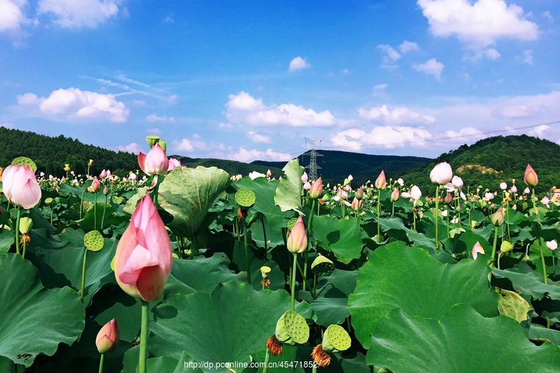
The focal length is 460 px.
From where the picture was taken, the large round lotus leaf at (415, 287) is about five feet away.
